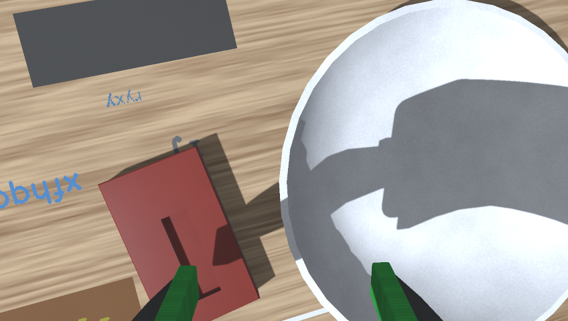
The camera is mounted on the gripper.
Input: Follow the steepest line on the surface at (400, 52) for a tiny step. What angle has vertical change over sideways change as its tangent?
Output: 42 deg.
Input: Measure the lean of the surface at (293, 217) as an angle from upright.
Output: 31 deg.
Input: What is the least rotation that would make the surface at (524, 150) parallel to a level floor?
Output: 35 deg.
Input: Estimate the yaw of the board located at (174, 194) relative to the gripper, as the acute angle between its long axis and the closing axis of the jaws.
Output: 69 deg.
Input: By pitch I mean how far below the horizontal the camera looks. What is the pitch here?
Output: 81 deg.
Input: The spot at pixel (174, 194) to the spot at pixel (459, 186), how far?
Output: 13.8cm.
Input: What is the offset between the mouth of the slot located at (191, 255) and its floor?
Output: 0.4cm.
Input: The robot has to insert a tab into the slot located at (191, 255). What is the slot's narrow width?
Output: 1.1cm.
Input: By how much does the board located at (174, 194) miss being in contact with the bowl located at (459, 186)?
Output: 2.7cm.
